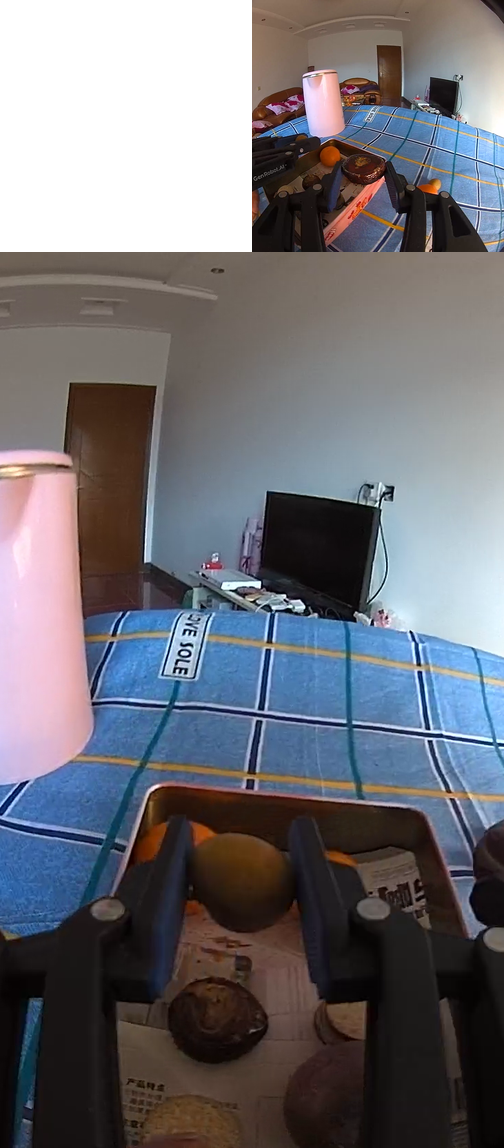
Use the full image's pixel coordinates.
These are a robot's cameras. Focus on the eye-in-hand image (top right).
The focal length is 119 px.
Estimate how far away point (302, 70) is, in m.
3.387
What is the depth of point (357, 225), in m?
0.138
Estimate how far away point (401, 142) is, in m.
0.325
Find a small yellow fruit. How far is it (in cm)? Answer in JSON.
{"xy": [435, 182], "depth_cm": 17.1}
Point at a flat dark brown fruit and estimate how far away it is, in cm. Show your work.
Location: (363, 171)
Edges: (343, 162), (384, 175)
Apparent size = √((384 − 343)² + (175 − 162)²) = 43 px
True size ≈ 4.0 cm
Distance from the camera = focal length × true size / apparent size = 119 × 4.0 / 43 = 11.1 cm
